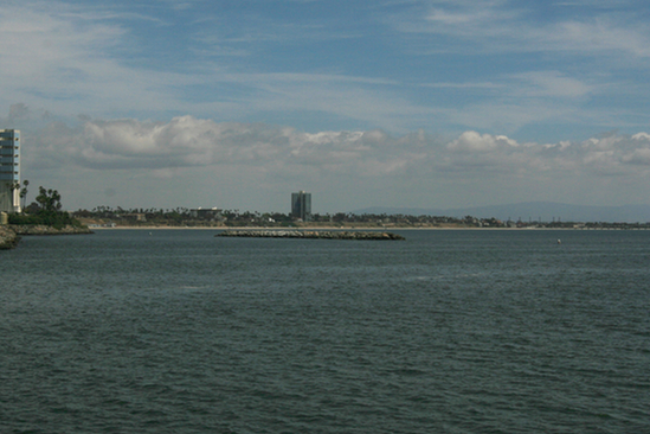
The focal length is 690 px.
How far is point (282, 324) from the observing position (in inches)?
1464

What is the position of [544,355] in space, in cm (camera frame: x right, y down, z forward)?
(901, 567, 2894)

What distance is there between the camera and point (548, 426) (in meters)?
19.0

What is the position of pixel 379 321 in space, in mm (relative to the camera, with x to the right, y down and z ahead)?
(3000, 5781, 38610)

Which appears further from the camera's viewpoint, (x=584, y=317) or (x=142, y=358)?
(x=584, y=317)

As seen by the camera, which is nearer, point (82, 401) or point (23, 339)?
point (82, 401)

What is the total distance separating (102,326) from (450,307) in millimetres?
21770

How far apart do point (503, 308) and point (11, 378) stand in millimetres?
30681

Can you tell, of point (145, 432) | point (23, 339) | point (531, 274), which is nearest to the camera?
point (145, 432)

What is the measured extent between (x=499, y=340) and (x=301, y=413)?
15013mm

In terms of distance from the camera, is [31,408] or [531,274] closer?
[31,408]

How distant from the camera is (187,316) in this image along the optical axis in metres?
40.6

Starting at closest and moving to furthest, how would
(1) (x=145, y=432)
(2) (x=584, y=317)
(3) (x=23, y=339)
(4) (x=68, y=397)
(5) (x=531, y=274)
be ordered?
(1) (x=145, y=432)
(4) (x=68, y=397)
(3) (x=23, y=339)
(2) (x=584, y=317)
(5) (x=531, y=274)

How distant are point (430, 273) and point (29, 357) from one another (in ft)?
189

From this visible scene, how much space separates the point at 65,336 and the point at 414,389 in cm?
1810

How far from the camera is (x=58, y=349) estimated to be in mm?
29374

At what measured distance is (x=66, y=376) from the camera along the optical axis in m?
24.2

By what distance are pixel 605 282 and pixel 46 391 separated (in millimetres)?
57539

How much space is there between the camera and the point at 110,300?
48.9m

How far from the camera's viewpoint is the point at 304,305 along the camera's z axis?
46.4m

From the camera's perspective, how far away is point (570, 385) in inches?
926

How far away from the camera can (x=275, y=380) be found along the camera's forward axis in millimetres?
24057

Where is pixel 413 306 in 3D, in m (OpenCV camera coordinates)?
(5.86, 5.90, 46.22)
